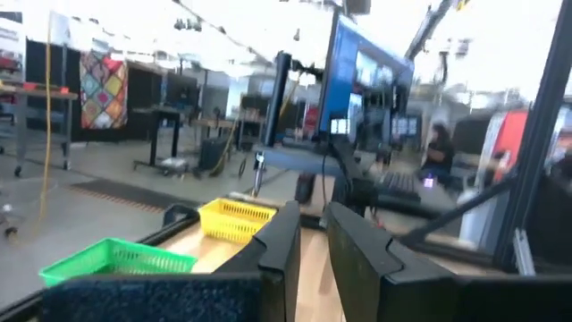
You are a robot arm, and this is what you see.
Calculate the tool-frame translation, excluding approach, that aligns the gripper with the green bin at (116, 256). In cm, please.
Left: 27.0 cm, then down: 22.2 cm.
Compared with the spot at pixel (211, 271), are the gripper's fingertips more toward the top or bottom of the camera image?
Top.
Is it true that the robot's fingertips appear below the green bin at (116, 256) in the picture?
No.
